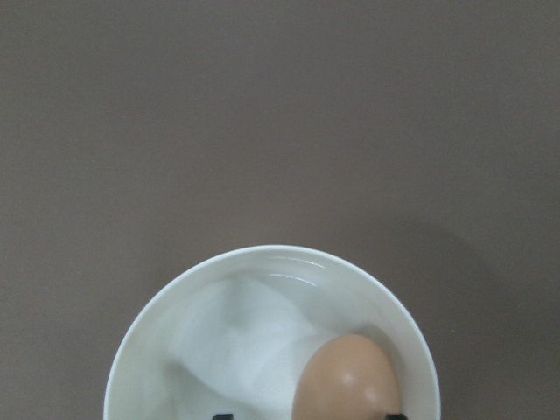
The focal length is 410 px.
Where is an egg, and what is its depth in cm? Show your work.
Location: (348, 382)
Endpoints: (301, 377), (395, 377)
Apparent size = 395 - 301 = 94 px
Real size ≈ 3.8 cm
Distance = focal length * real size / apparent size = 410 * 3.8 / 94 = 16.6 cm
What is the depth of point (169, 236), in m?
0.187
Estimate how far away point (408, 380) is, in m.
0.164
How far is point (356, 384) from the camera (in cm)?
15.6
